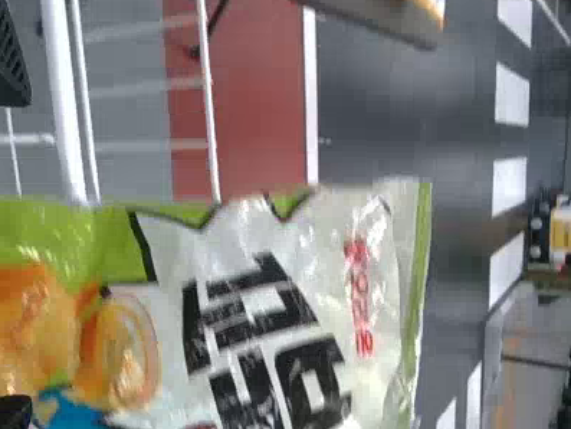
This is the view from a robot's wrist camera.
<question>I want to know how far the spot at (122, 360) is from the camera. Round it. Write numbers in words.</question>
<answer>Twenty centimetres</answer>
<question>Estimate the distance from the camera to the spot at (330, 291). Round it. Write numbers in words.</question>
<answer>Twenty-one centimetres</answer>
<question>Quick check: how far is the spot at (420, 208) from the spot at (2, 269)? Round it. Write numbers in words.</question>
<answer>Sixteen centimetres</answer>
